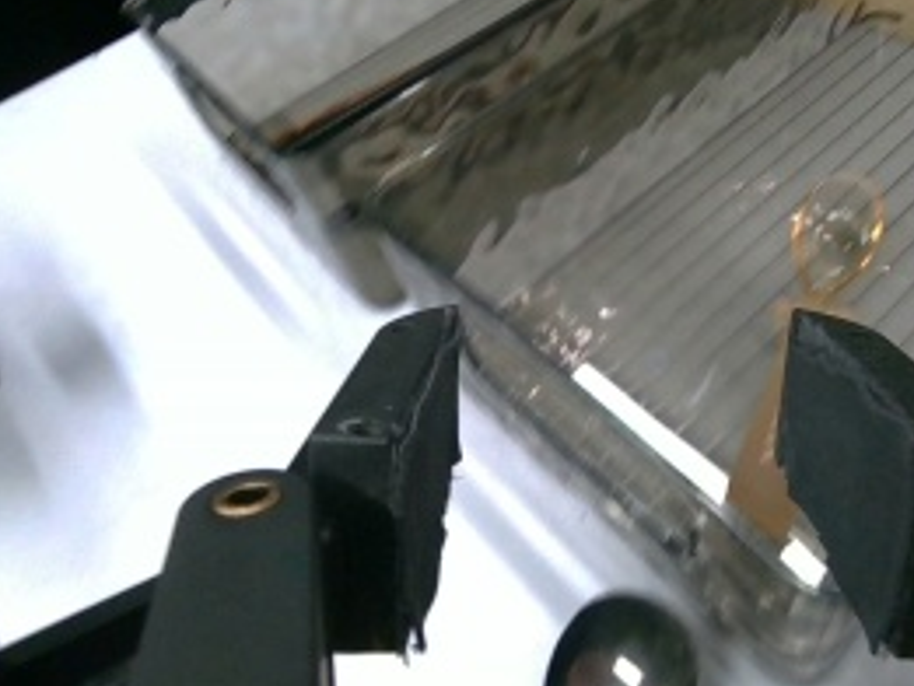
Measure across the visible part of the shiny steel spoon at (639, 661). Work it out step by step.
Actual size ≈ 3.4 cm
Opposite edges: (551, 661), (695, 661)
Size in pixels = 695 - 551 = 144 px
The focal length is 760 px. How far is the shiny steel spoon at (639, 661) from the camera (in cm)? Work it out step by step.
Distance = focal length * actual size / size in pixels = 760 * 3.4 / 144 = 17.9 cm
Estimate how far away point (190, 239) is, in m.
0.327
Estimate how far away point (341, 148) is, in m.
0.230
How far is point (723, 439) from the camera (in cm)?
22.8
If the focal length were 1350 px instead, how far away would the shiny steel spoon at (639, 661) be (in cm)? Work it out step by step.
Distance = focal length * actual size / size in pixels = 1350 * 3.4 / 144 = 31.9 cm
